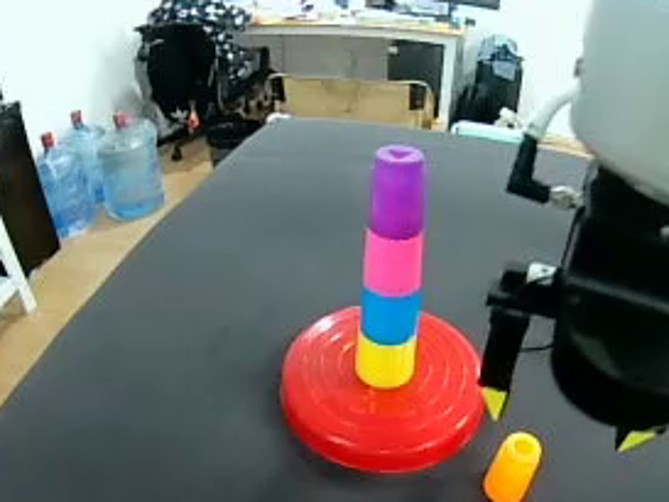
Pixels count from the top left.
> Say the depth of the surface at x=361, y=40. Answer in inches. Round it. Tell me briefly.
Relative to the camera, the surface at x=361, y=40 sits at a depth of 114in.
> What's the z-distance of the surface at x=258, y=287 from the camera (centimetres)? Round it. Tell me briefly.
From the viewpoint of this photo, the surface at x=258, y=287 is 55cm away.
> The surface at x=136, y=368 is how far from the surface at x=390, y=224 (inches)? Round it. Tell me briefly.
Measured in 3D, the distance from the surface at x=390, y=224 to the surface at x=136, y=368 is 11in.
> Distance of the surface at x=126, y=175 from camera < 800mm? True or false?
False.
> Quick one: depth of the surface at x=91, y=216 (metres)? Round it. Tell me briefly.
Along the camera's viewing axis, the surface at x=91, y=216 is 2.16m out.
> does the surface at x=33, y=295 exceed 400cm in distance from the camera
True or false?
False.
